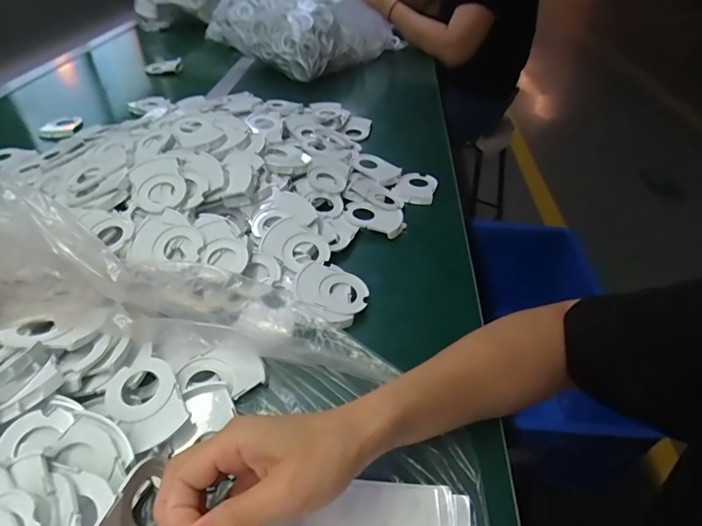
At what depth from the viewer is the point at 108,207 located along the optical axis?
0.47 m

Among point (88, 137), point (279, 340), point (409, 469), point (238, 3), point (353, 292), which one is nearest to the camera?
point (409, 469)

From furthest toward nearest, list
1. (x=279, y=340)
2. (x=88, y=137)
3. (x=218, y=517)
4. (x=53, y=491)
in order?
(x=88, y=137), (x=279, y=340), (x=53, y=491), (x=218, y=517)

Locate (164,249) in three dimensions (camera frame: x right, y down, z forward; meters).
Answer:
(-0.192, -0.014, 0.441)

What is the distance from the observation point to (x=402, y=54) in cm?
112.4

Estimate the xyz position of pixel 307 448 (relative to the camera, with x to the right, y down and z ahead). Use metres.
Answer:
(-0.025, 0.107, 0.247)

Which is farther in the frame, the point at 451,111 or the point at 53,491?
the point at 451,111

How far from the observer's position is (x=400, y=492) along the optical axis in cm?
30.7

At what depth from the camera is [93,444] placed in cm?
30.5

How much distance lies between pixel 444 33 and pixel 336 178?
2.056 ft

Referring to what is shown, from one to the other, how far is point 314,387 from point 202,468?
0.14m

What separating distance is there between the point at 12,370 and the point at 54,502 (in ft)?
0.37

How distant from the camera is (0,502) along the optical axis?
0.26m

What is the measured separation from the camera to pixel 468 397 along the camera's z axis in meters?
0.32

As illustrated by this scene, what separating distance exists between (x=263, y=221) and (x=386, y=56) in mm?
814

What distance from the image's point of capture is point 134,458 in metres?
0.30

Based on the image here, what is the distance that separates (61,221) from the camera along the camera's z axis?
14.77 inches

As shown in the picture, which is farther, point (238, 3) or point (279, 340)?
point (238, 3)

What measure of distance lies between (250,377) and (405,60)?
0.97m

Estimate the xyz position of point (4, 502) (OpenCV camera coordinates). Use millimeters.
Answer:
(-206, 142, 255)

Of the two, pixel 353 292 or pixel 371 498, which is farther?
pixel 353 292

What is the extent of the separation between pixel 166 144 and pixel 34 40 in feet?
7.05

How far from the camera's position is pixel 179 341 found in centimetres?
37.9
